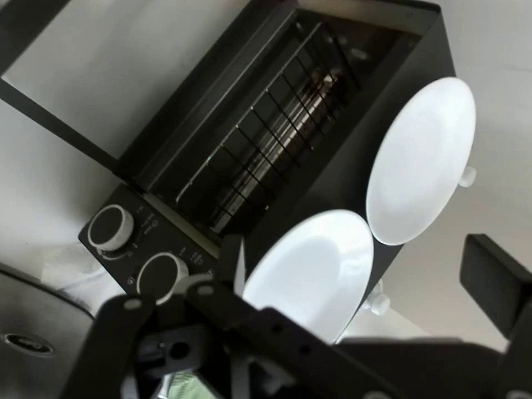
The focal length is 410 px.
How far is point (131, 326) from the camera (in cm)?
9.9
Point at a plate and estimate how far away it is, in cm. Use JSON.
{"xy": [426, 144], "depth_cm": 40.7}
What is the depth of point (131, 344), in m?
0.092
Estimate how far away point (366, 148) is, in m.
0.346
